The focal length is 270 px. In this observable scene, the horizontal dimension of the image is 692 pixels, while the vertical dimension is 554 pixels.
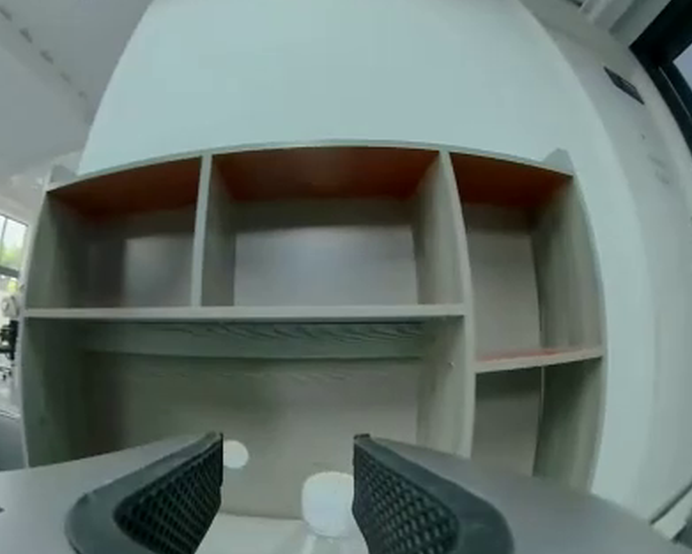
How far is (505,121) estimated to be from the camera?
1.848 feet

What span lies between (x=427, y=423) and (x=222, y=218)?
0.42 meters

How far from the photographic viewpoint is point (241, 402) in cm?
36.1

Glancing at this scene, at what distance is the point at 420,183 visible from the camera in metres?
0.42

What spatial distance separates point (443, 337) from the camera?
1.134 ft

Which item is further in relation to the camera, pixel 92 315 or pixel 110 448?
pixel 110 448

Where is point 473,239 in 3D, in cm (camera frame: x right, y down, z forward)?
(22.9, -6.8, 47.6)

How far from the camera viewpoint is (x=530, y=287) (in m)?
0.47

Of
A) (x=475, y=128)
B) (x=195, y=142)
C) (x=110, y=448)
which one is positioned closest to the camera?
(x=110, y=448)

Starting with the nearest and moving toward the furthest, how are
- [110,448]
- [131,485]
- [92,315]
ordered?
1. [131,485]
2. [92,315]
3. [110,448]

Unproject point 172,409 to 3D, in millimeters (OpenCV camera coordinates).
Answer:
(-274, 216, 339)

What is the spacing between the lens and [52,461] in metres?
0.20

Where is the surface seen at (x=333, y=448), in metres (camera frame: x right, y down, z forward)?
(-0.009, 0.264, 0.367)

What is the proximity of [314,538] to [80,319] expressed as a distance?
379mm

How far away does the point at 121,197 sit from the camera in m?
0.34

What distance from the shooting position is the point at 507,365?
0.30m

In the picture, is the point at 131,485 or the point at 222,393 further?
the point at 222,393

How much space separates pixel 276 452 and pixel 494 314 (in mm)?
428

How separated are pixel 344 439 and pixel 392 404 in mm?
92

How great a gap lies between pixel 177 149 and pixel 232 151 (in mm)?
242

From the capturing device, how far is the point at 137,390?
0.33 metres

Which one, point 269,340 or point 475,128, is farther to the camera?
point 475,128

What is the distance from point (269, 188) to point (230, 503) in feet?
1.73
